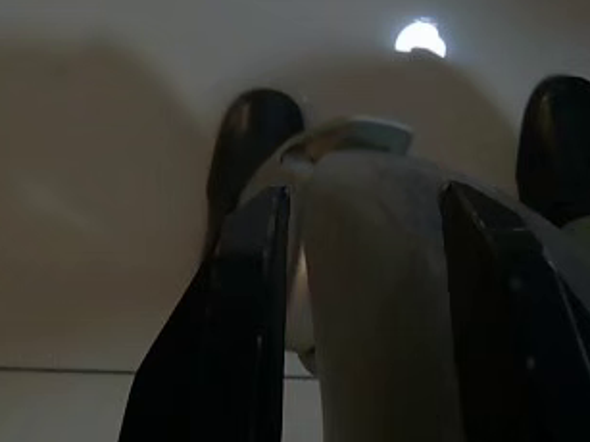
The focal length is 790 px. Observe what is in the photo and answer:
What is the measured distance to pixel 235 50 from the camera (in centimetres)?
59.5

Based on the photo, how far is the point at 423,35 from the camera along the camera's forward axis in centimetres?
61.7

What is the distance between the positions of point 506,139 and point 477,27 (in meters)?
0.097

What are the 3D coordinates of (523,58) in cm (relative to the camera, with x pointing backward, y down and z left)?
(-63.7, -13.5, -19.1)

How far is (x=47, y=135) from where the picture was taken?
1.924ft

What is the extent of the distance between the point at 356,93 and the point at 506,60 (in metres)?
0.131

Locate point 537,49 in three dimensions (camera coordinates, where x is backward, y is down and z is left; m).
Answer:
(-0.638, -0.144, -0.202)

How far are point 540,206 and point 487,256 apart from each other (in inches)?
22.90

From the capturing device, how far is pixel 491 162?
65.0cm

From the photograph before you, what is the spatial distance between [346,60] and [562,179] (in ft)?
0.662

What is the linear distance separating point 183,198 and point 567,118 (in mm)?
319

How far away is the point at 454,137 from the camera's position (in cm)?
64.0

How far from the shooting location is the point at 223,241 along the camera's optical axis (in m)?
0.092

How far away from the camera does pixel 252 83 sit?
23.71 inches

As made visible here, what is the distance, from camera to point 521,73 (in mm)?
640

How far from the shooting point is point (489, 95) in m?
0.638

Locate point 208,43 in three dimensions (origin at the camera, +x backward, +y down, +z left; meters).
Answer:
(-0.590, -0.136, 0.066)

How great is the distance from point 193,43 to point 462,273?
517 millimetres
